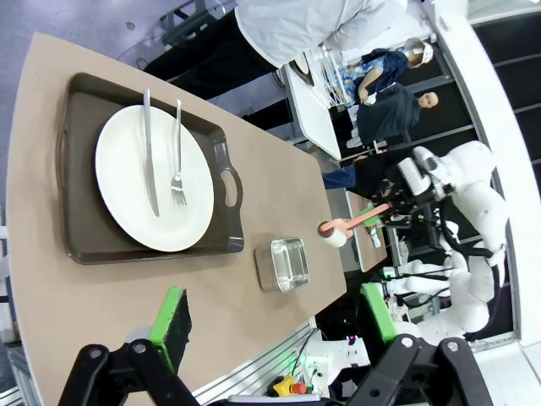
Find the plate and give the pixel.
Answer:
[128,195]

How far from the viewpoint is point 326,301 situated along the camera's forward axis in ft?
3.335

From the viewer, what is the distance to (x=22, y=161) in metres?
0.299

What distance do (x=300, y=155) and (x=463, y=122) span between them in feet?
12.006

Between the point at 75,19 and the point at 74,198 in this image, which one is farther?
the point at 75,19

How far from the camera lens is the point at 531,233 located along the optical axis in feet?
9.665

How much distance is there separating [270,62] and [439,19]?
407.2 centimetres

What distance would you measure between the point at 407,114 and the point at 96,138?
2.934 meters

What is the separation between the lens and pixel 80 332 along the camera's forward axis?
0.317 meters

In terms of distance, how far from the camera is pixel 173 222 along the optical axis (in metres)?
0.499

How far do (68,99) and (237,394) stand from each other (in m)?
0.772

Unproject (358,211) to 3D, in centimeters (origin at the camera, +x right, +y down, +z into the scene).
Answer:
(71.6, 3.2, 238.9)

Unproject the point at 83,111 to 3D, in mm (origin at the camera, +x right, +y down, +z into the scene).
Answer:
(-283, -147, 393)

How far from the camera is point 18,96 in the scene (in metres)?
0.297

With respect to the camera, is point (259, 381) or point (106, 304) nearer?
point (106, 304)

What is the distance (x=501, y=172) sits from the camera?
10.444 ft

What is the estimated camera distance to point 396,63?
2.522 meters

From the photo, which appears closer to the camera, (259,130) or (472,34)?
(259,130)
